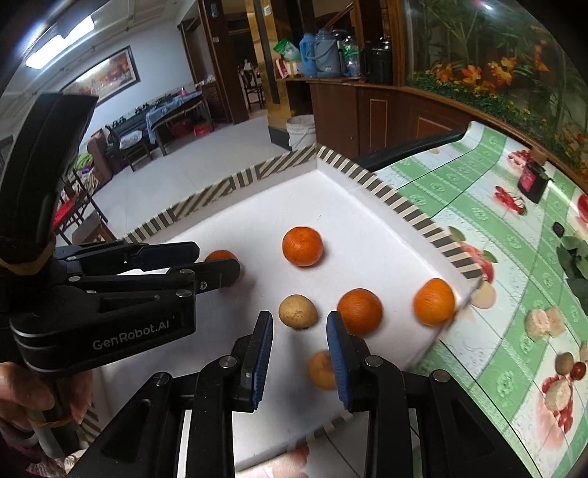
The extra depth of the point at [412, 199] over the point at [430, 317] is 106 mm.
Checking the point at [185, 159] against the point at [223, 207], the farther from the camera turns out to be the point at [185, 159].
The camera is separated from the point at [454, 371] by 120 mm.
